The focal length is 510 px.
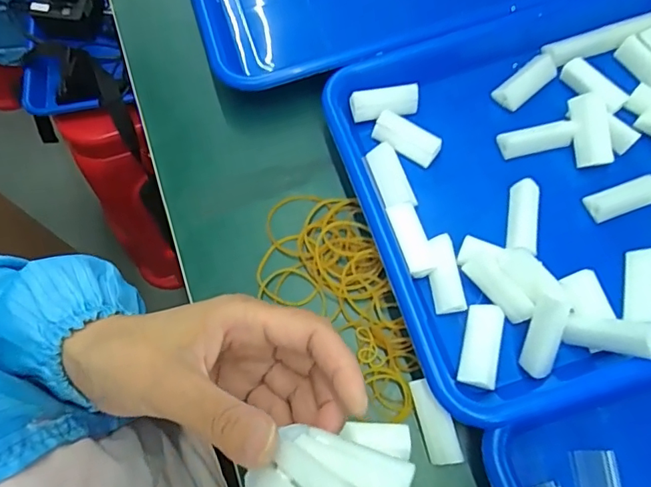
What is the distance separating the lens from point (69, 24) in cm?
73.0

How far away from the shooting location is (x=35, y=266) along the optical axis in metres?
0.26

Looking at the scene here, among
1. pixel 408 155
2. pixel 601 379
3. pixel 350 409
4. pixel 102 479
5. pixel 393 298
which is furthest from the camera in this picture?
pixel 408 155

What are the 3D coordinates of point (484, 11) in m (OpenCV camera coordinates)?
(0.113, -0.165, 0.365)

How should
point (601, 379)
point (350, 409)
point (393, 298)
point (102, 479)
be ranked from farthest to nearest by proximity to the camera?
point (393, 298) > point (601, 379) > point (102, 479) > point (350, 409)

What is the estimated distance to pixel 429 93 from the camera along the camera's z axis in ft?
1.20

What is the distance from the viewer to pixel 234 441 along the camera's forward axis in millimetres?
198

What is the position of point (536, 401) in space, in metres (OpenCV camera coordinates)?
(0.110, 0.083, 0.268)

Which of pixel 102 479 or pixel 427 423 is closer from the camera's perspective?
pixel 102 479

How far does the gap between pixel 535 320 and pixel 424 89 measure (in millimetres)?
179

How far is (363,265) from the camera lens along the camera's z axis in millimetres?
323

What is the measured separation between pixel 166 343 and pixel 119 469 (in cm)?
9.5

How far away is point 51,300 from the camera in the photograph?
0.25m

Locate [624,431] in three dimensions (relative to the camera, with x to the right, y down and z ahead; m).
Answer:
(0.169, 0.106, 0.292)

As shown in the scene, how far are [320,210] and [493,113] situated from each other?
142 millimetres

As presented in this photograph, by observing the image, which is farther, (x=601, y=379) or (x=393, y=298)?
(x=393, y=298)

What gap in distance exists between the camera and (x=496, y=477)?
26.0cm

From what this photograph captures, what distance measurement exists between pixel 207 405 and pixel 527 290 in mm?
186

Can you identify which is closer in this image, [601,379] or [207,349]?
[207,349]

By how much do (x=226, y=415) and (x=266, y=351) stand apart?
48 mm

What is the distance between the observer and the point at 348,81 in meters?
0.35

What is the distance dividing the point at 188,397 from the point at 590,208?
0.875ft

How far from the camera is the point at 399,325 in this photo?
0.31 metres
